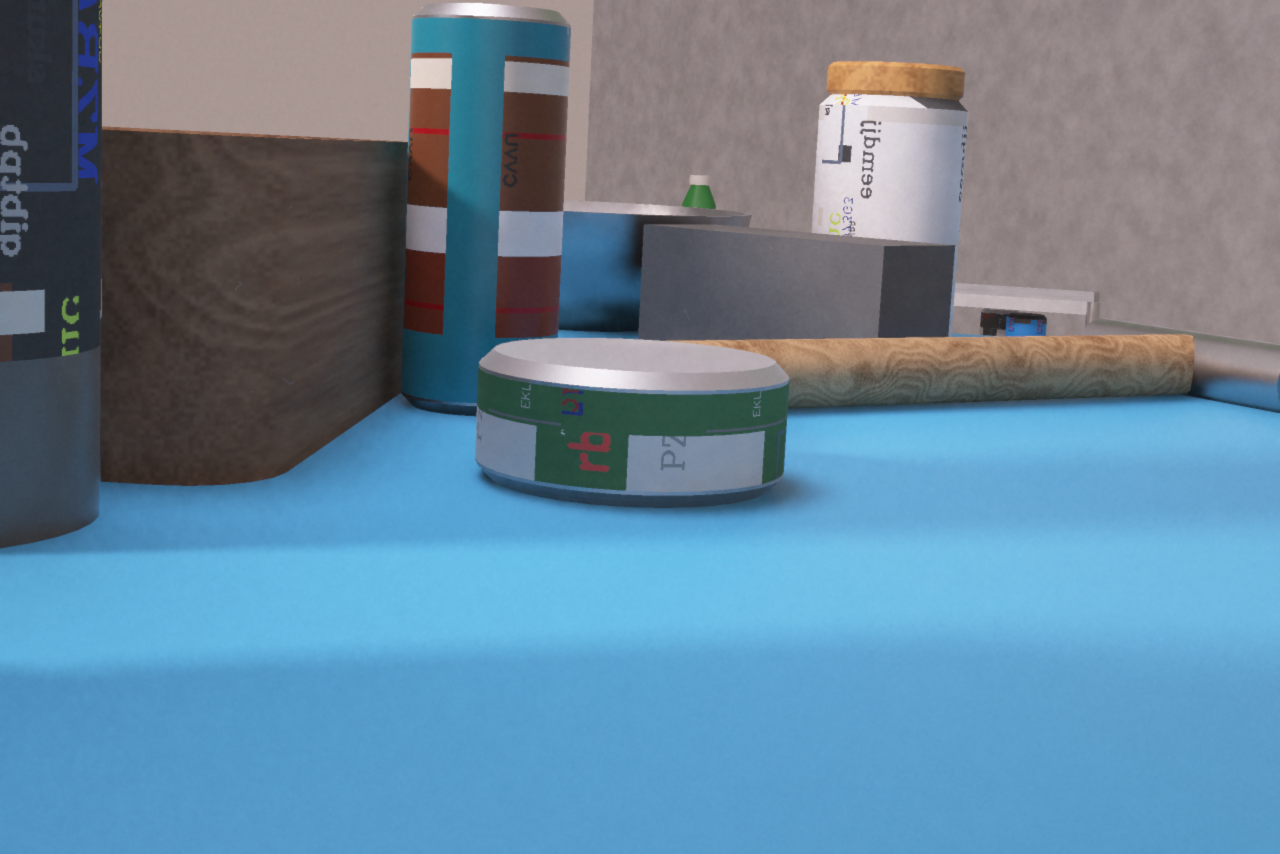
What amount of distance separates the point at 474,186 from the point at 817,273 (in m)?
0.218

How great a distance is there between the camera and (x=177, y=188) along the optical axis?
17.61 inches

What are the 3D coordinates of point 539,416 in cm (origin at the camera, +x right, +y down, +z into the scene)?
(-2.6, -0.3, 46.0)

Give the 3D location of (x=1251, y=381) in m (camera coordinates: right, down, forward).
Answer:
(0.240, -0.018, 0.706)

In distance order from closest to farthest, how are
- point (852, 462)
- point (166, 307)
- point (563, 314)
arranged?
point (166, 307) < point (852, 462) < point (563, 314)

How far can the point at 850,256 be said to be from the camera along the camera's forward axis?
74.6 cm

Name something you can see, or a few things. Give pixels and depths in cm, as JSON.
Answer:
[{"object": "can", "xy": [481, 192], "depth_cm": 58.3}]

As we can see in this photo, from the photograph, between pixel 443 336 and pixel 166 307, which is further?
pixel 443 336

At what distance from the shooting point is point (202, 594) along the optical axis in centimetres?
35.4

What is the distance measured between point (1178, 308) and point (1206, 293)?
8.0 cm

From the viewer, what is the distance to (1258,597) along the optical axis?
15.58 inches

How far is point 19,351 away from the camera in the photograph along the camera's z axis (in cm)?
38.0

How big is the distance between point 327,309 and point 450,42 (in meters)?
0.110

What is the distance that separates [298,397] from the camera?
0.492m

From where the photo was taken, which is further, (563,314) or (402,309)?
(563,314)

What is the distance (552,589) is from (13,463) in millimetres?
119

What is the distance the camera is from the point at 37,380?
0.385 m

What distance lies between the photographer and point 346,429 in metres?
0.556
